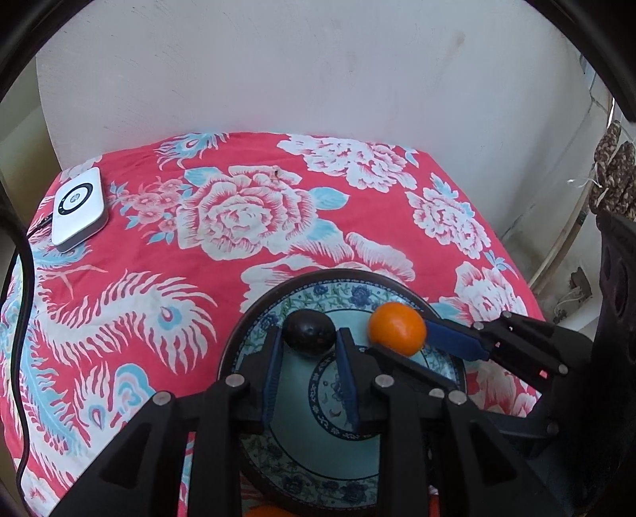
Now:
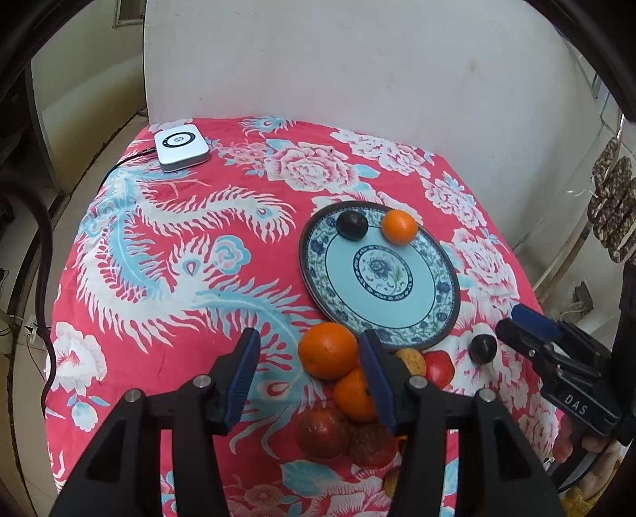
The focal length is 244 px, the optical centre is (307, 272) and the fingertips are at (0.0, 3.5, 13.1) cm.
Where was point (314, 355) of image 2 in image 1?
out of view
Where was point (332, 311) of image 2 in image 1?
[277, 484]
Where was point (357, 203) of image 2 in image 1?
[312, 276]
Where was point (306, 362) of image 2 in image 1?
out of view
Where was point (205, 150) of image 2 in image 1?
[100, 211]
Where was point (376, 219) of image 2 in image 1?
[345, 295]
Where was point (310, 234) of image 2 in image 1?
[237, 354]
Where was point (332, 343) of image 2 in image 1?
out of view
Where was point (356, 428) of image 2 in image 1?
out of view
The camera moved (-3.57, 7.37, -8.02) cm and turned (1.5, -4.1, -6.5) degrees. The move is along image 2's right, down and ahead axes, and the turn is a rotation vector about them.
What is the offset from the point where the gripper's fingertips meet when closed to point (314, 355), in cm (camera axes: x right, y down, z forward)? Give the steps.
Match in image 1: out of view, so can't triangulate
Depth by eye ≈ 12.7 cm
Right of the camera ≈ 0.4 cm
Down from the camera ≈ 4.5 cm
From the fingertips = (right, down, depth) − fingertips = (0.4, 4.5, 12.7) − (0.0, 3.5, 13.1) = (0.4, 1.0, -0.4) cm
Is that point where the fingertips would close? yes
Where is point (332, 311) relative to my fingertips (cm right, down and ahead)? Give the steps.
Match in image 1: (277, 484)
Lens distortion: too large to triangulate
Depth by eye ≈ 15.8 cm
Right of the camera = (x − centre x) × depth ÷ focal length = (332 − 307) × 15.8 ÷ 244 = 1.6 cm
Down from the camera = (y − centre y) × depth ÷ focal length = (311 − 272) × 15.8 ÷ 244 = 2.5 cm
From the fingertips = (right, down, depth) − fingertips = (1.6, 2.5, 15.8) − (0.0, 3.5, 13.1) = (1.6, -1.0, 2.7) cm
Is that point where the fingertips would close? no
